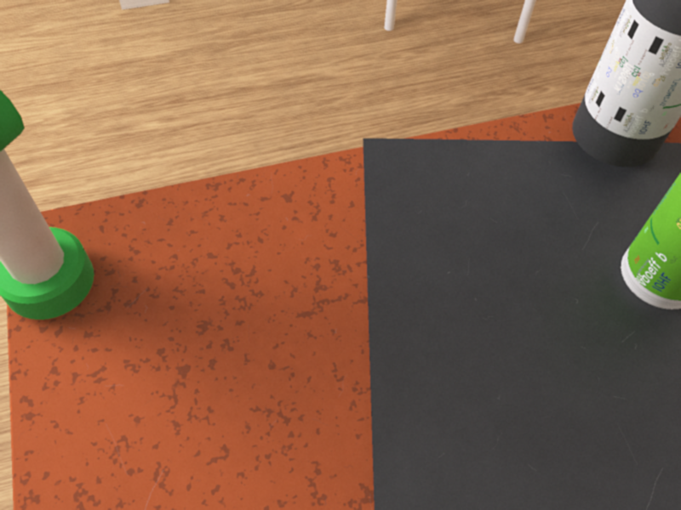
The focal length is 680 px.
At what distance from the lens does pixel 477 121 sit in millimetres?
1807

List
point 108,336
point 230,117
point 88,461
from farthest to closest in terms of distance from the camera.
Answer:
point 230,117
point 108,336
point 88,461

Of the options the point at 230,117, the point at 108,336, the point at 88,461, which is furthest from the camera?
the point at 230,117

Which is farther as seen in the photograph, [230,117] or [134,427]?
[230,117]

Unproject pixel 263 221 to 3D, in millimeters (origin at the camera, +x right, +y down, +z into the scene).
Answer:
(-70, -31, 620)

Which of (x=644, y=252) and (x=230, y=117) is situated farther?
(x=230, y=117)

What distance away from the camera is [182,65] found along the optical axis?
1892 mm

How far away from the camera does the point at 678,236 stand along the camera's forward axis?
0.516m

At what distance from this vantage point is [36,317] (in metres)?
0.552

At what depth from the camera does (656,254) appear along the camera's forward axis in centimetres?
54.4

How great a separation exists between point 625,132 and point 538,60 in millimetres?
1420

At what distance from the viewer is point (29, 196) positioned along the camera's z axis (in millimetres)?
487

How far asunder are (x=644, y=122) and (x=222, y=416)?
1.473 feet

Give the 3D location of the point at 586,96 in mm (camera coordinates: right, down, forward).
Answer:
(237, -153, 657)

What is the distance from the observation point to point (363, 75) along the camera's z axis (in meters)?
1.892

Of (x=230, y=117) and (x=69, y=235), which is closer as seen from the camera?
(x=69, y=235)

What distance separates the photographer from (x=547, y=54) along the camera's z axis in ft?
6.432

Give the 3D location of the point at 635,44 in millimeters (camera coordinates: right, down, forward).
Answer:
(246, -175, 567)

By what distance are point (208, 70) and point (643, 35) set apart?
4.929 feet

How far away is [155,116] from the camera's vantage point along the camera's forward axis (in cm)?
178.4

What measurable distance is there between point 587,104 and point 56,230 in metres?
0.496

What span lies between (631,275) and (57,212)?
0.511 meters

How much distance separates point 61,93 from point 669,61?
1.642 m
